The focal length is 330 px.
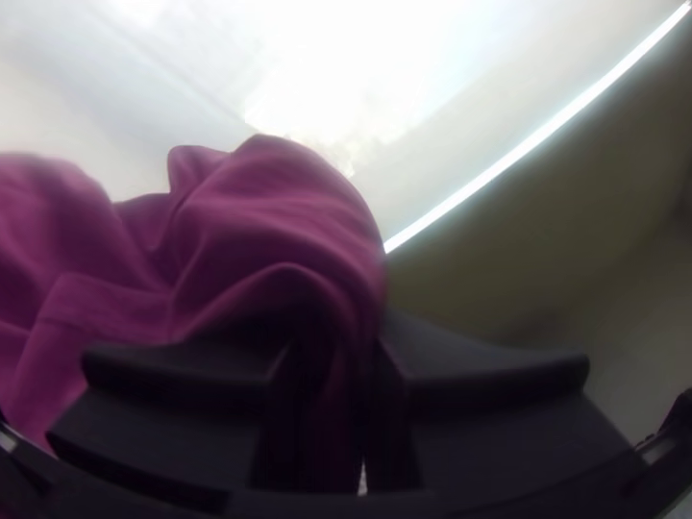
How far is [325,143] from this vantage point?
417 mm

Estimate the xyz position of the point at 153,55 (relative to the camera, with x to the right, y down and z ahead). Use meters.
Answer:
(-0.215, -0.220, 0.268)

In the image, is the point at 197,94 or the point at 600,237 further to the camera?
the point at 600,237

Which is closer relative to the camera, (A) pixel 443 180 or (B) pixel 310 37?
(B) pixel 310 37

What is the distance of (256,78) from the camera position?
327mm

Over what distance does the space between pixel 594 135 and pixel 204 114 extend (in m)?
0.70

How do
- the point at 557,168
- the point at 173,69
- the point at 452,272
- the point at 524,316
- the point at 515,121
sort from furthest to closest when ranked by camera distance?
the point at 524,316
the point at 452,272
the point at 557,168
the point at 515,121
the point at 173,69

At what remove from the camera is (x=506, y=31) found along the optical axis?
1.074 ft

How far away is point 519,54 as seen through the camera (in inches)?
14.00

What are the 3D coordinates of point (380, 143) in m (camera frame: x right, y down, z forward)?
(0.048, -0.160, 0.436)

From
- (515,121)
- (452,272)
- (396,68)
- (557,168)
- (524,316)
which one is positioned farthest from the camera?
(524,316)

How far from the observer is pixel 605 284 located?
106.5 cm

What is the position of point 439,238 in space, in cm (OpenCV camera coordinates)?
(18.2, -3.8, 62.4)

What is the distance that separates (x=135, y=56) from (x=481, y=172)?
0.54 metres

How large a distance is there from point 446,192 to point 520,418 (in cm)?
53.6

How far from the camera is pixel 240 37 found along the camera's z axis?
285mm

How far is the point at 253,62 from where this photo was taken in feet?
1.02

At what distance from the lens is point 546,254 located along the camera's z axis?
0.78m

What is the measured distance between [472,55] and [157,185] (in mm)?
464

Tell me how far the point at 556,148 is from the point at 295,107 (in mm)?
481

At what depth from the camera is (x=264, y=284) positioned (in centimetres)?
6.9

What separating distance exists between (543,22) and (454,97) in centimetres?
19.3

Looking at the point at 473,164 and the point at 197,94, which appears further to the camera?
the point at 473,164
